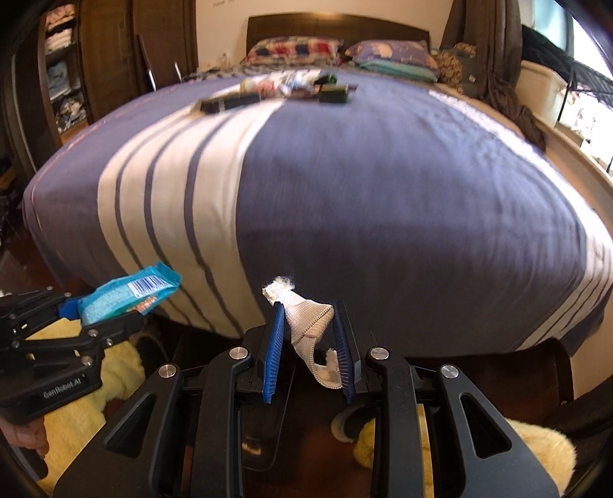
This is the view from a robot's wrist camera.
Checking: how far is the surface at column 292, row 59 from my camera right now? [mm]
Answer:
approx. 1175 mm
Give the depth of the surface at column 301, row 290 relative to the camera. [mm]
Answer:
approx. 199 mm
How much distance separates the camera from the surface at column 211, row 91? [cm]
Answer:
approx. 46.0 cm
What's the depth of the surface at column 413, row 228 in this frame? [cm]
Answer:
approx. 16.3 cm
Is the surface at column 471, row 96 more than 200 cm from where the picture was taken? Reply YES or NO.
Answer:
NO
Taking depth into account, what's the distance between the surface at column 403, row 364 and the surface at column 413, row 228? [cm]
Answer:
approx. 12.2 cm
